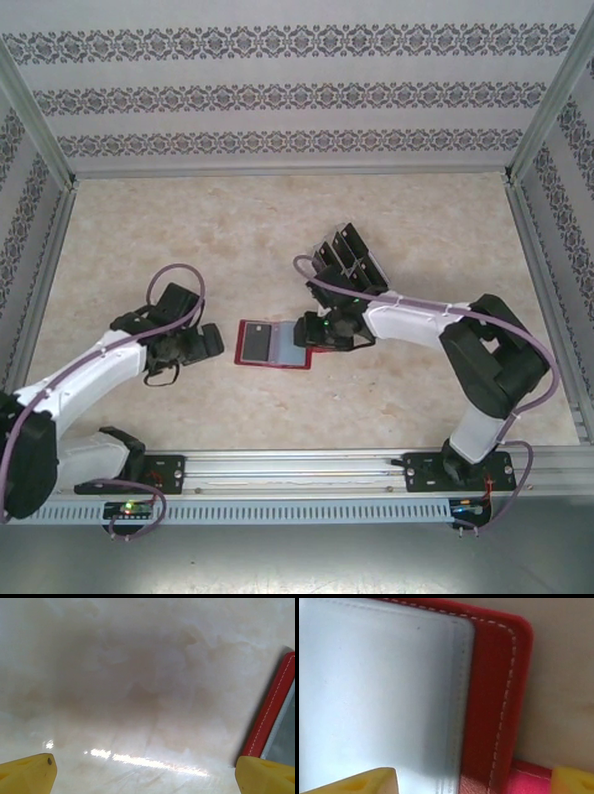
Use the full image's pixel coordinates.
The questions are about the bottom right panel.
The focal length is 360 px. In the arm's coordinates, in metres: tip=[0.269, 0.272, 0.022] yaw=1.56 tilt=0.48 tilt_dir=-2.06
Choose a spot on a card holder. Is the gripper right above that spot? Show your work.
Card holder: at (494, 702)
Going straight down, the gripper lands at: (485, 769)
Gap right in the picture ≈ 0.003 m
Gap up in the picture ≈ 0.021 m
Picture right, in the arm's axes = (cos(yaw), sin(yaw)) = (cos(1.56), sin(1.56)) = (0.011, 1.000)
Picture up, in the arm's axes = (-sin(yaw), cos(yaw)) = (-1.000, 0.011)
Move = gap right * picture right + gap up * picture up = 0.003 * (0.011, 1.000) + 0.021 * (-1.000, 0.011) = (-0.021, 0.003) m
New position = tip + move = (0.269, 0.272) + (-0.021, 0.003) = (0.248, 0.275) m
Distance to move = sqrt((-0.021)^2 + 0.003^2) = 0.021 m
Lined up (within 0.02 m)? 0.021 >= 0.02, so no
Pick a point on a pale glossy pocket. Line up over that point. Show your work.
Pale glossy pocket: at (373, 702)
Going straight down, the gripper lands at: (485, 769)
Gap right in the picture ≈ -0.035 m
Gap up in the picture ≈ 0.016 m
Picture right, in the arm's axes = (cos(yaw), sin(yaw)) = (cos(1.56), sin(1.56)) = (0.011, 1.000)
Picture up, in the arm's axes = (-sin(yaw), cos(yaw)) = (-1.000, 0.011)
Move = gap right * picture right + gap up * picture up = -0.035 * (0.011, 1.000) + 0.016 * (-1.000, 0.011) = (-0.016, -0.035) m
New position = tip + move = (0.269, 0.272) + (-0.016, -0.035) = (0.253, 0.237) m
Distance to move = sqrt((-0.016)^2 + (-0.035)^2) = 0.038 m
Lined up to begin with (within 0.02 m)? 0.038 >= 0.02, so no
